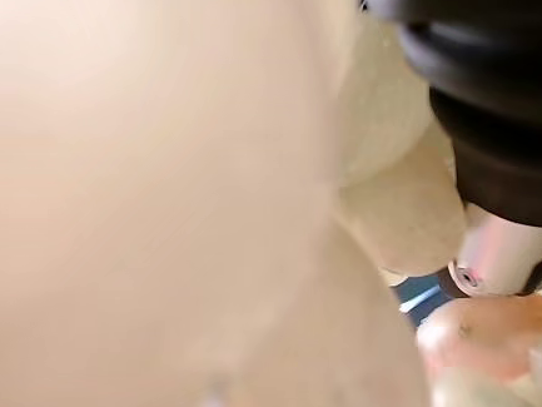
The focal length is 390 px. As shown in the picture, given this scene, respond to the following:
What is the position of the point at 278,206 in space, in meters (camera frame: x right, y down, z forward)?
(0.001, 0.000, 0.067)

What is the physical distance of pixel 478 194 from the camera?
0.070 m

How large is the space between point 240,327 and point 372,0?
56mm

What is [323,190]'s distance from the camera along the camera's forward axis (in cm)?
6.8

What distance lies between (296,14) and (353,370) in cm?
5.7

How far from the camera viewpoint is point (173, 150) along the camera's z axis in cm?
6.8

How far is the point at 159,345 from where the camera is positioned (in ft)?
0.203

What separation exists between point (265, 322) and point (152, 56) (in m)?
0.044

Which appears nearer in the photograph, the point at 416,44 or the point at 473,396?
the point at 416,44

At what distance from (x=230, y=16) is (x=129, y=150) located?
0.027 meters

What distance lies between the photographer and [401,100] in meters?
0.079

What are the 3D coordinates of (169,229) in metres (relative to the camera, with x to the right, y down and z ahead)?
(-0.016, 0.004, 0.065)

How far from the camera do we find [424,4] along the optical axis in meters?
0.056

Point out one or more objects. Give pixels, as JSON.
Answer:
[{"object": "top grapes", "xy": [123, 137]}]

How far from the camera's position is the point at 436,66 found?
6.3 centimetres

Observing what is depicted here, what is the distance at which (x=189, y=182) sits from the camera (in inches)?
2.68
